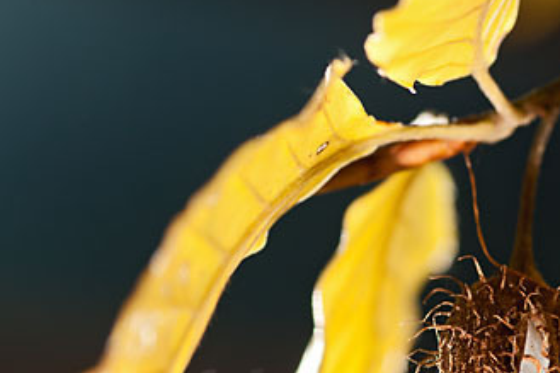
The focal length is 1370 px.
- depth from camera for the thin brown twig at x=530, y=198
Measure in mm. Digits only.
= 140
- What's the depth to the spiky seed capsule at x=509, y=368 (mm)? Digits only.
= 152
- Compare the depth of the surface at x=383, y=358 and the surface at x=441, y=22; which is closer to the camera?
= surface at x=441, y=22
- What distance separates the surface at x=354, y=305 from the camera (mm)? Digits only.
= 159
- What's the camera depth reading for the surface at x=353, y=351 (mm)? Digits only.
= 160
- What is the direct line distance between the surface at x=354, y=305 and the thin brown twig at x=530, y=198 (mm)? Digits only.
= 28
